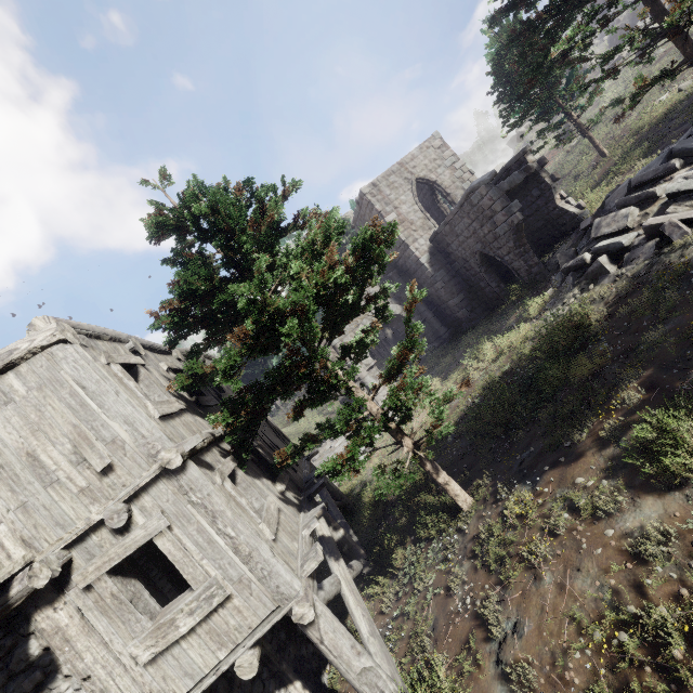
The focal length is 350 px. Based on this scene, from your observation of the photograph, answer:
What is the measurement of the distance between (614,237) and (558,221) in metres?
6.19

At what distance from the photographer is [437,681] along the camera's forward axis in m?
5.22

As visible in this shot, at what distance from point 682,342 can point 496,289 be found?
11793mm

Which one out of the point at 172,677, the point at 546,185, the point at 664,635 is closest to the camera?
the point at 664,635

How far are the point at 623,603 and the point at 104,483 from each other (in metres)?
6.85

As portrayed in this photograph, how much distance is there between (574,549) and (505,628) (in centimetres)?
154

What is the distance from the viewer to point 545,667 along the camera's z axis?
13.9ft

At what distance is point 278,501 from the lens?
292 inches

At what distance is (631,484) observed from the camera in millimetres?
4922

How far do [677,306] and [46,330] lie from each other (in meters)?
11.1

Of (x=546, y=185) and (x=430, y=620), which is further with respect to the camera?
(x=546, y=185)

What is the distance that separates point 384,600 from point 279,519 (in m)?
3.92

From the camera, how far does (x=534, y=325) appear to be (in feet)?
39.4

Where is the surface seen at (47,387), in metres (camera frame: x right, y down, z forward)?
(-4.40, 0.60, 5.10)

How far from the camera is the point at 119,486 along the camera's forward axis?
499cm

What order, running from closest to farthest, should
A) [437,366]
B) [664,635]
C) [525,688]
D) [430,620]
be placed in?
1. [664,635]
2. [525,688]
3. [430,620]
4. [437,366]

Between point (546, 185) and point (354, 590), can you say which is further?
point (546, 185)

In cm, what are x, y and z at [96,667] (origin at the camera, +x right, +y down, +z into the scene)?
(-325, 418, 452)

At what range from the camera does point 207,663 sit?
4801mm

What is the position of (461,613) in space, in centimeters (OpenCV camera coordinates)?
(202, 467, 607)

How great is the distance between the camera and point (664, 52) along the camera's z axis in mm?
25000

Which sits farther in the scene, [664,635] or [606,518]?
[606,518]

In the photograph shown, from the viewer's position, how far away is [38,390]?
5090 mm
